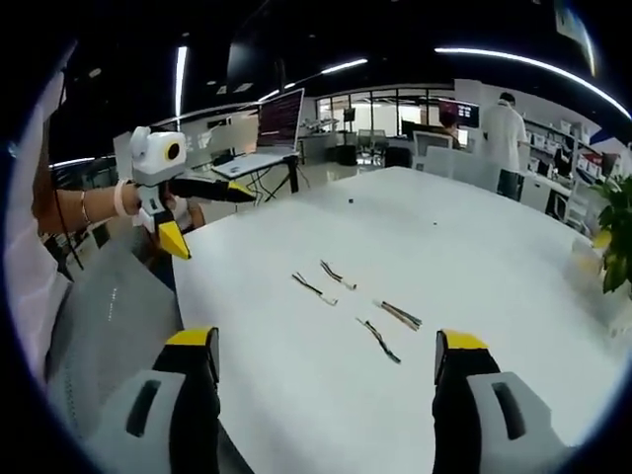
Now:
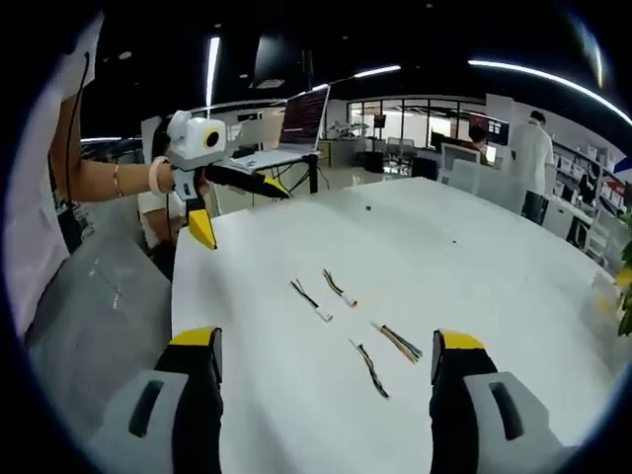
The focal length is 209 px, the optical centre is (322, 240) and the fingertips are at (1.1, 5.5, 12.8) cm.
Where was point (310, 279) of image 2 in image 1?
[310, 271]
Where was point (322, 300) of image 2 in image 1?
[324, 288]
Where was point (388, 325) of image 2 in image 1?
[387, 300]
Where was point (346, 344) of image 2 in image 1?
[353, 322]
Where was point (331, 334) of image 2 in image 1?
[337, 316]
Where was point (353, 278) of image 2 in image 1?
[348, 265]
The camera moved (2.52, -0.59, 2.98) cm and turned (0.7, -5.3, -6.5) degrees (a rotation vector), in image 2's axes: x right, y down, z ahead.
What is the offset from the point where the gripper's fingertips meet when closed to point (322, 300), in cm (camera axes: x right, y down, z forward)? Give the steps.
In image 1: (324, 288)
Lens distortion: small
Corrected for the turn = (324, 288) rotated by (-0.7, 5.3, 6.5) degrees = (338, 292)
Parallax in x = 338 - 322 = 16 px
Pixels from centre = 338 - 322 = 16 px
Depth = (focal length * move right - pixels from centre * move ahead) / parallax = (209 * 2.52 - 16 * 2.98) / 16 = (526.68 - 47.68) / 16 = 479 / 16 = 29.9 cm
Right of the camera ~ 0.0 cm
Down from the camera ~ 8.8 cm
Offset = (right, down, depth) - fingertips = (0.0, 8.8, 29.9) - (1.1, 5.5, 12.8) = (-1.1, 3.3, 17.1) cm
Between the fingers? no
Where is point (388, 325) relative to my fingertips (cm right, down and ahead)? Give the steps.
In image 1: (387, 300)
Lens distortion: too large to triangulate
Depth ~ 25.5 cm
Right of the camera ~ 8.9 cm
Down from the camera ~ 11.3 cm
Offset = (right, down, depth) - fingertips = (8.9, 11.3, 25.5) - (1.1, 5.5, 12.8) = (7.8, 5.8, 12.7) cm
Between the fingers? no
